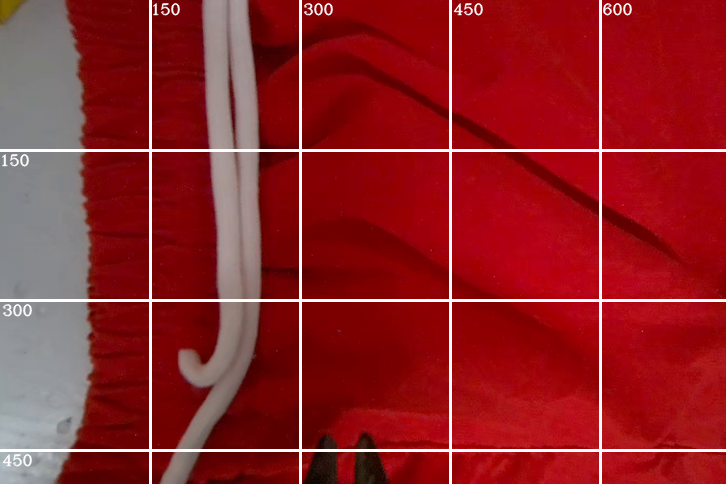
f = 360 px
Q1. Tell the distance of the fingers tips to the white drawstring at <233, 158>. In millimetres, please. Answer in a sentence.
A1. I estimate 79 millimetres.

